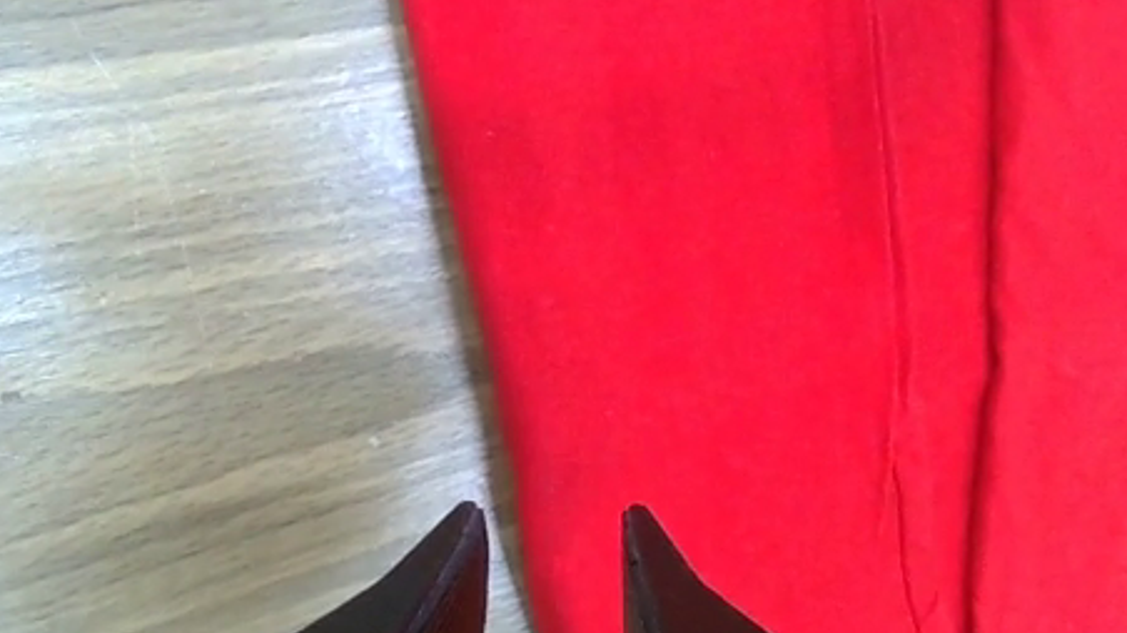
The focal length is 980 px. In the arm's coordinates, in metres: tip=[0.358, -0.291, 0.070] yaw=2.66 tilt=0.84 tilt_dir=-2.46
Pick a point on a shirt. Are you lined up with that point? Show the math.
Shirt: at (784, 168)
Where the gripper would land if it went straight down: (455, 467)
Gap right in the image ≈ 0.074 m
Gap up in the image ≈ 0.061 m
Image right, in the arm's axes = (cos(yaw), sin(yaw)) = (cos(2.66), sin(2.66)) = (-0.886, 0.463)
Image up, in the arm's axes = (-sin(yaw), cos(yaw)) = (-0.463, -0.886)
Move = gap right · image right + gap up · image up = 0.074 · (-0.886, 0.463) + 0.061 · (-0.463, -0.886) = (-0.094, -0.020) m
Goal = tip + move = (0.358, -0.291) + (-0.094, -0.020) = (0.264, -0.311) m
Length of the move = √((-0.094)² + (-0.020)²) = 0.096 m
Lined up (within 0.02 m)? 0.096 ≥ 0.02, so no
